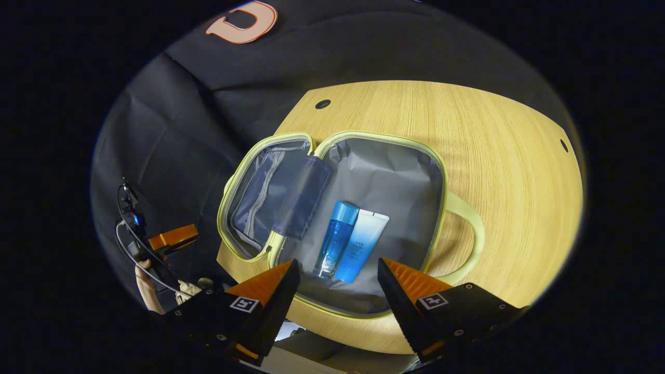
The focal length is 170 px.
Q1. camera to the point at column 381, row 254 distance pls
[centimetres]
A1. It's roughly 21.5 centimetres from the lens.

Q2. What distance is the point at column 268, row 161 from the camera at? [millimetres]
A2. It's 400 millimetres away.

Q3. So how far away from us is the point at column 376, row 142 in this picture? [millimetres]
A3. Around 257 millimetres.

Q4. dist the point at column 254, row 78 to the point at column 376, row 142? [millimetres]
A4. It's about 577 millimetres.

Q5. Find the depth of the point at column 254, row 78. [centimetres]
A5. About 44.0 centimetres from the camera.

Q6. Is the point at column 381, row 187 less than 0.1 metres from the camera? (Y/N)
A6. N.

